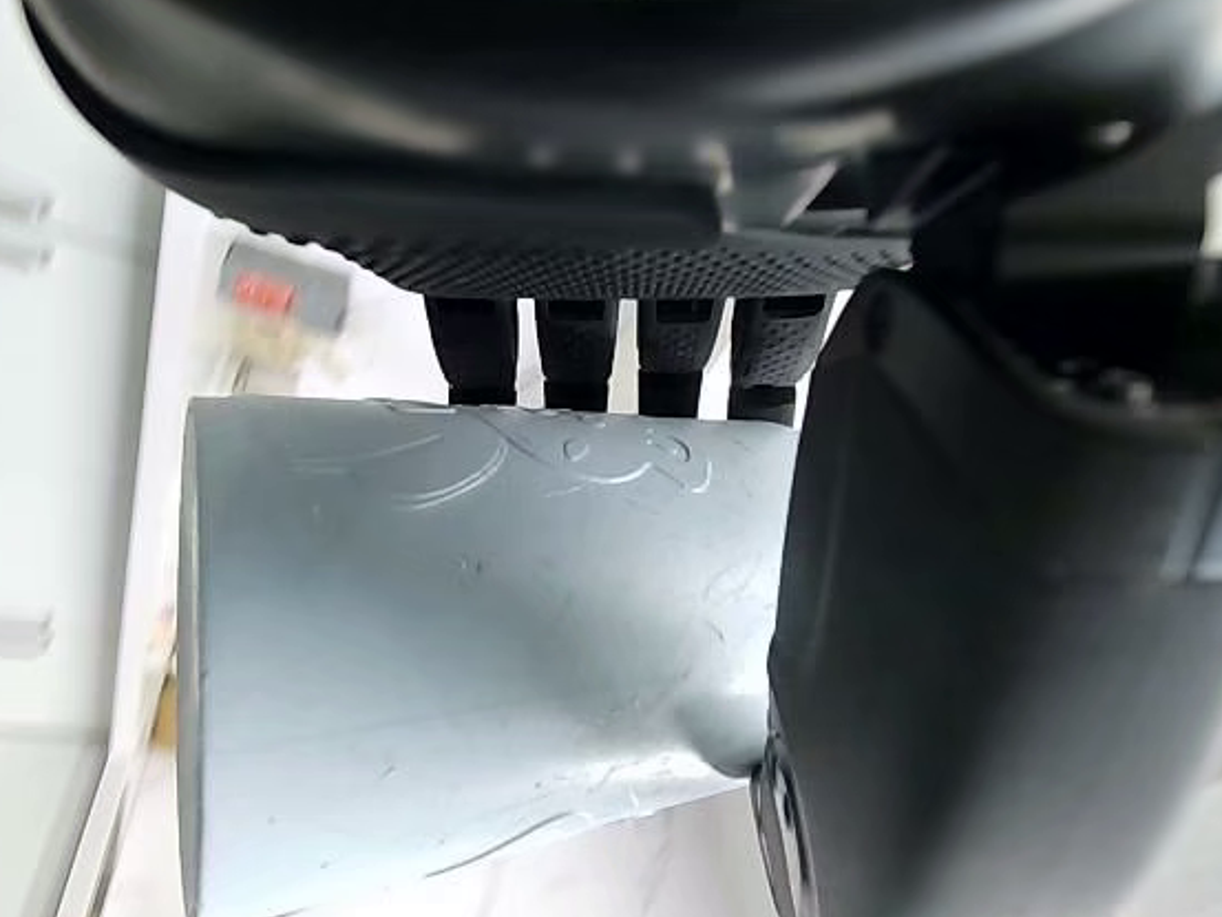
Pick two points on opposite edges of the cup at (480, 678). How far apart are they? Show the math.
Physical size ~ 6.1 cm
Edges: (473, 860), (491, 410)
Size in the image = sqrt((491 - 473)**2 + (860 - 410)**2) = 450 px
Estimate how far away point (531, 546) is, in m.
0.088
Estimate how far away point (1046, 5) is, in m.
0.042
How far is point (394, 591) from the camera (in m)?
0.080
